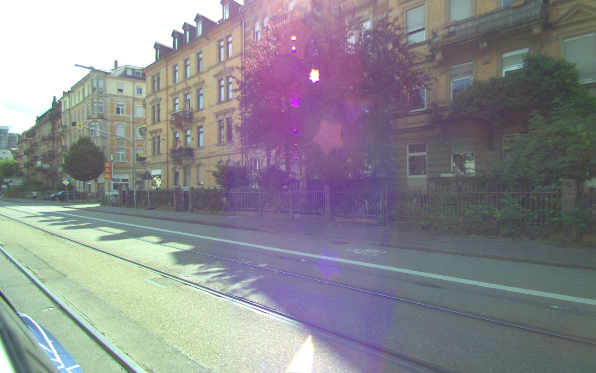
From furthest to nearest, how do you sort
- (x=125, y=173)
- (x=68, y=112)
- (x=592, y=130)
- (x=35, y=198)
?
1. (x=68, y=112)
2. (x=125, y=173)
3. (x=35, y=198)
4. (x=592, y=130)

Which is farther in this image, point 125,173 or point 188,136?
point 125,173

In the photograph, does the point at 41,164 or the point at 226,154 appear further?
the point at 41,164

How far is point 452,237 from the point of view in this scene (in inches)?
351

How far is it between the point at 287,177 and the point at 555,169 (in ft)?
33.4

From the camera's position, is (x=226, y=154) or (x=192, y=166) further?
(x=192, y=166)

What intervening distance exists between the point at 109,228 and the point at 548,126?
16.4m

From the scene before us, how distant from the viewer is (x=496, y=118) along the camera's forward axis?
12592 millimetres

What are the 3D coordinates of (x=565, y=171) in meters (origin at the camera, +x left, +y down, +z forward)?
(-8.43, -0.42, 9.59)

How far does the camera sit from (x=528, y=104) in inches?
471

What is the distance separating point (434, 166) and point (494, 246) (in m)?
8.99

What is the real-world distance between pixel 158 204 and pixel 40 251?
623 inches

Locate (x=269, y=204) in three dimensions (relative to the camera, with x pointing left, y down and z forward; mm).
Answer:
(1434, 1073, 18414)

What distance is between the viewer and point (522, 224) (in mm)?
8660

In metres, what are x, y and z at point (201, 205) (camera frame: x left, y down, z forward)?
(5.57, 1.21, 18.74)

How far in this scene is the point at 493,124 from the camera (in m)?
13.4

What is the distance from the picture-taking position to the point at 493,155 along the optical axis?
14120mm

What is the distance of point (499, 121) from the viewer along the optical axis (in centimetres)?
1253

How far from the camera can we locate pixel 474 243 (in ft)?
25.8

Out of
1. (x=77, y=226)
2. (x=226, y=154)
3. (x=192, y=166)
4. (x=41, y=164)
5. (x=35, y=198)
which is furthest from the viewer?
(x=41, y=164)

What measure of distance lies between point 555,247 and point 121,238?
461 inches

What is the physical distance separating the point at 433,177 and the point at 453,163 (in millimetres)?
2115

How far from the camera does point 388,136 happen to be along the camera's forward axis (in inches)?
468
